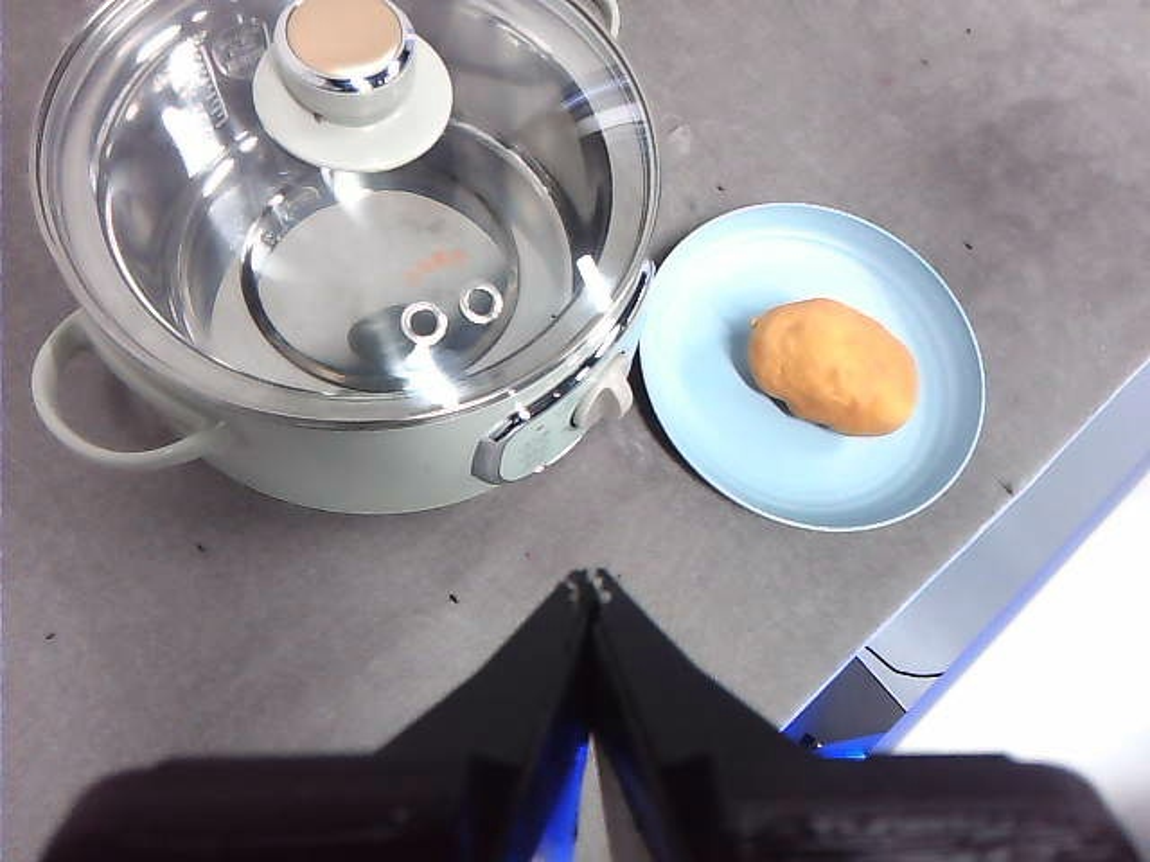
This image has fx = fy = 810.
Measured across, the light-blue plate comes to nineteen centimetres.
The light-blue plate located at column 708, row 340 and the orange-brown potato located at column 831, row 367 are eight centimetres apart.
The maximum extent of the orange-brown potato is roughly nine centimetres.
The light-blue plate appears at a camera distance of forty-seven centimetres.
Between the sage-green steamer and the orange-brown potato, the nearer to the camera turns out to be the sage-green steamer.
